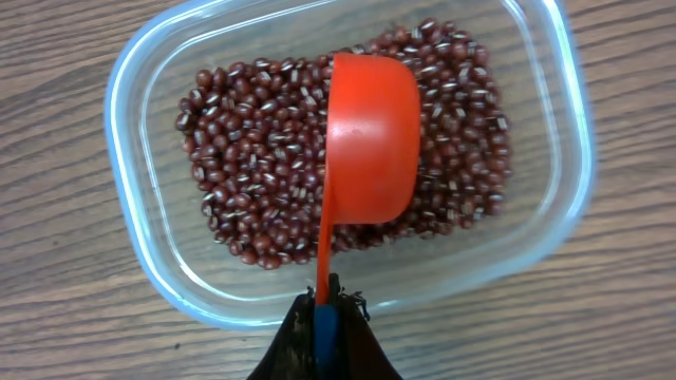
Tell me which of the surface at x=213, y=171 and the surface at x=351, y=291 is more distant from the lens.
The surface at x=351, y=291.

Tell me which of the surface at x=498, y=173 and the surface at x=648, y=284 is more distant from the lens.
The surface at x=648, y=284.

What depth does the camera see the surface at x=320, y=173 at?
15 centimetres.

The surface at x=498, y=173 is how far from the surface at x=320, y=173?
7 centimetres.

